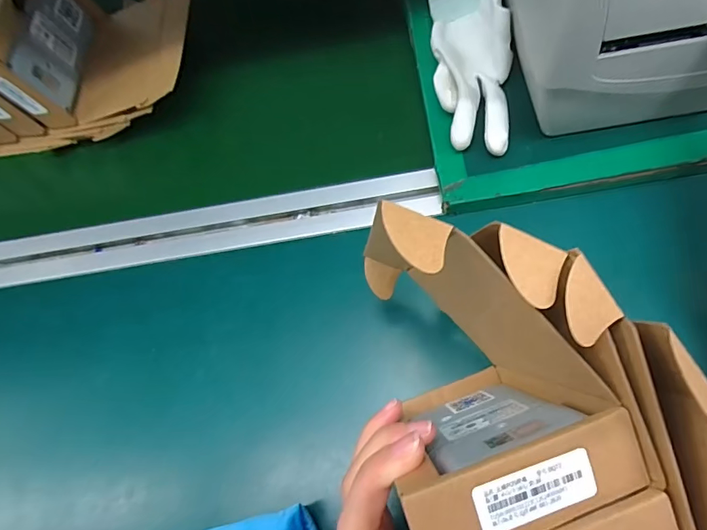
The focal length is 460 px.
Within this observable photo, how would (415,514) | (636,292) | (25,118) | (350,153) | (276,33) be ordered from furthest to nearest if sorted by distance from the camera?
(350,153) > (276,33) > (25,118) > (636,292) > (415,514)

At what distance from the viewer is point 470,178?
32.0 cm

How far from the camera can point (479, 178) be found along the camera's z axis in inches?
12.53

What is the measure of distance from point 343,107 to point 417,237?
1.839 ft

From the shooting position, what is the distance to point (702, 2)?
0.23m

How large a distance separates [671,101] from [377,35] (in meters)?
0.48

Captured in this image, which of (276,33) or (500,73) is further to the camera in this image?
(276,33)

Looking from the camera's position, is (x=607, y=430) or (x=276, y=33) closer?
(x=607, y=430)

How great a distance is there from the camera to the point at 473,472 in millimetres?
136

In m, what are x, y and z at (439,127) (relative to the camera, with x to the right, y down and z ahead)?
(0.067, -0.103, 0.340)

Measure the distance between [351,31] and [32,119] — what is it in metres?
0.41

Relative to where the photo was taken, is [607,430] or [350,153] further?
[350,153]

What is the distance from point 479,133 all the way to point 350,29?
406 mm

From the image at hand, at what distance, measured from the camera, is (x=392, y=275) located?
0.899 feet

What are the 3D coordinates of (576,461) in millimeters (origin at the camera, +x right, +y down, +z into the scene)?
(72, 63, 136)

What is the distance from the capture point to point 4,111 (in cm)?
39.9

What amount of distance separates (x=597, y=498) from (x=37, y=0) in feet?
1.63

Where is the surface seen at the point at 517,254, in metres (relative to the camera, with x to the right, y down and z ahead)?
(0.053, -0.003, 0.139)

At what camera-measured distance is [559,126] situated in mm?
306

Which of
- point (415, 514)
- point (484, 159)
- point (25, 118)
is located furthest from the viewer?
point (25, 118)

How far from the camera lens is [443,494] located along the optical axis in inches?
5.35

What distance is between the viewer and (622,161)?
0.29 m
